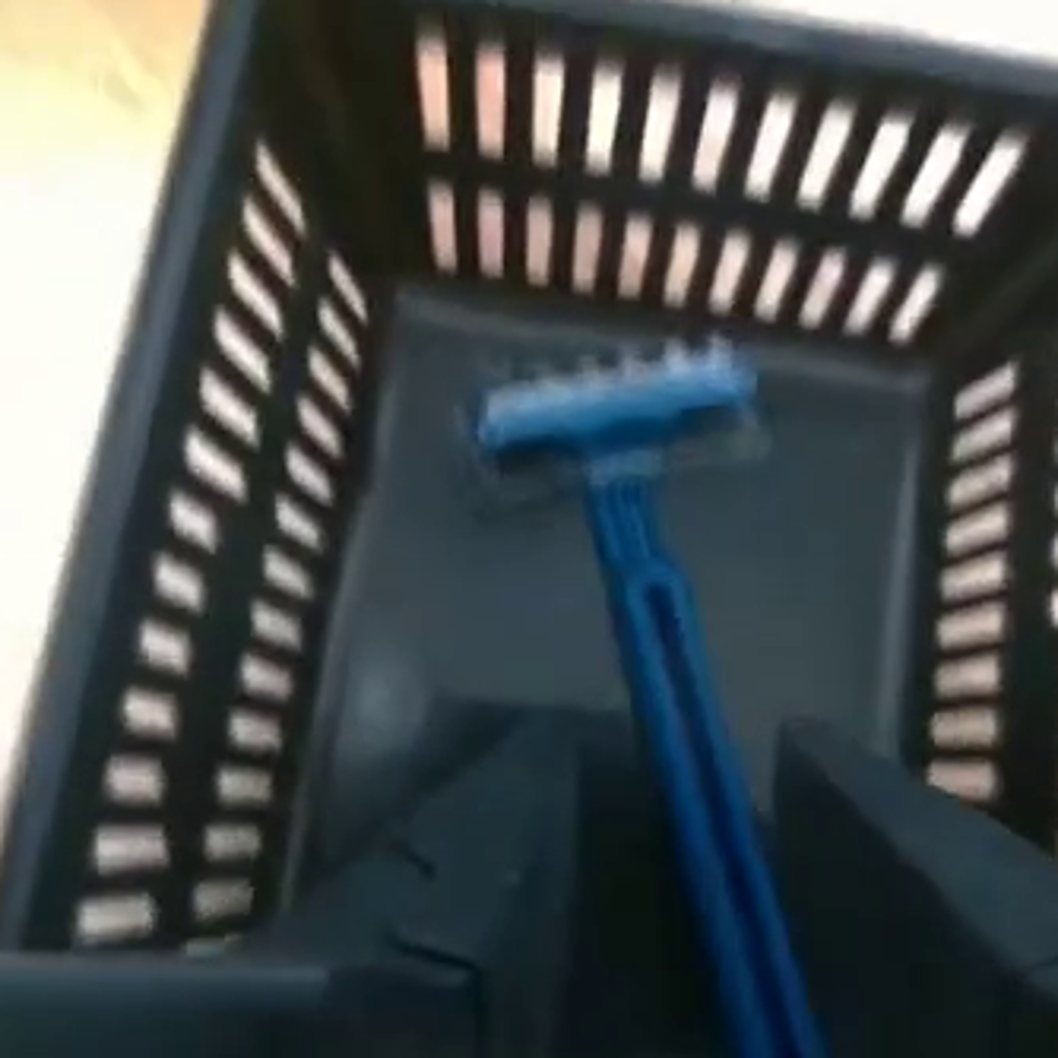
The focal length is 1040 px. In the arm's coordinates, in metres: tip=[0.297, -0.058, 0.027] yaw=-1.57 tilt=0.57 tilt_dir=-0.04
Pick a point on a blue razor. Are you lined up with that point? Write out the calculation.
Blue razor: pixel (638, 571)
Going straight down, the gripper lands at: (666, 762)
Gap right in the image ≈ -0.004 m
Gap up in the image ≈ 0.026 m
Image right, in the arm's axes = (cos(yaw), sin(yaw)) = (cos(-1.57), sin(-1.57)) = (0.001, -1.000)
Image up, in the arm's axes = (-sin(yaw), cos(yaw)) = (1.000, 0.001)
Move = gap right × image right + gap up × image up = -0.004 × (0.001, -1.000) + 0.026 × (1.000, 0.001) = (0.026, 0.004) m
New position = tip + move = (0.297, -0.058) + (0.026, 0.004) = (0.323, -0.054) m
Distance to move = √(0.026² + 0.004²) = 0.026 m
Lined up (within 0.02 m)? 0.026 ≥ 0.02, so no
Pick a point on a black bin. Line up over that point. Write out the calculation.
Black bin: pixel (229, 638)
Going straight down, the gripper lands at: (666, 762)
Gap right in the image ≈ -0.053 m
Gap up in the image ≈ 0.013 m
Image right, in the arm's axes = (cos(yaw), sin(yaw)) = (cos(-1.57), sin(-1.57)) = (0.001, -1.000)
Image up, in the arm's axes = (-sin(yaw), cos(yaw)) = (1.000, 0.001)
Move = gap right × image right + gap up × image up = -0.053 × (0.001, -1.000) + 0.013 × (1.000, 0.001) = (0.013, 0.053) m
New position = tip + move = (0.297, -0.058) + (0.013, 0.053) = (0.310, -0.005) m
Distance to move = √(0.013² + 0.053²) = 0.055 m
Already lined up (within 0.02 m)? 0.055 ≥ 0.02, so no
